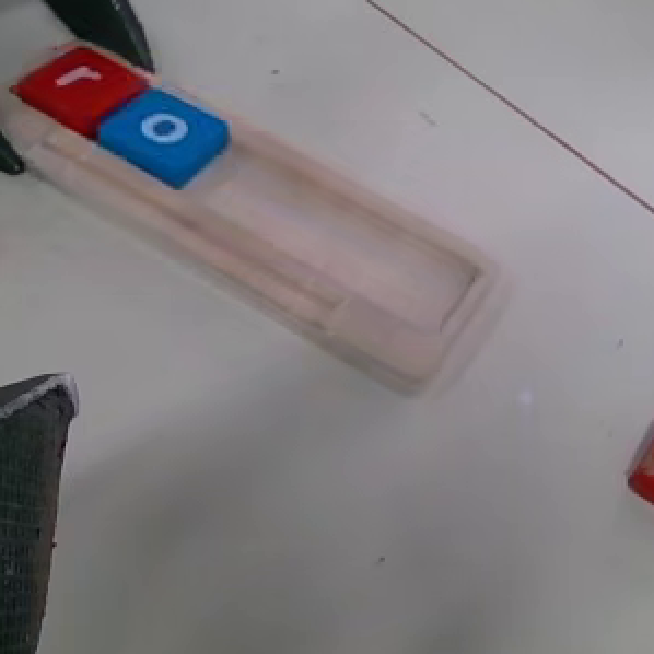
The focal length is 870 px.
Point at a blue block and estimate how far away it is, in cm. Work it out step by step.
Location: (167, 136)
Endpoints: (121, 109), (210, 161)
Apparent span = √((210 − 121)² + (161 − 109)²) = 103 px
Actual span ≈ 3.3 cm
Distance = focal length × actual span ÷ apparent span = 870 × 3.3 ÷ 103 = 27.9 cm
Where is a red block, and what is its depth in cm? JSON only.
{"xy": [79, 90], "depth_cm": 27.1}
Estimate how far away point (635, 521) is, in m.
0.212
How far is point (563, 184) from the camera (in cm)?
29.0
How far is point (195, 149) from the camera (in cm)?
26.4
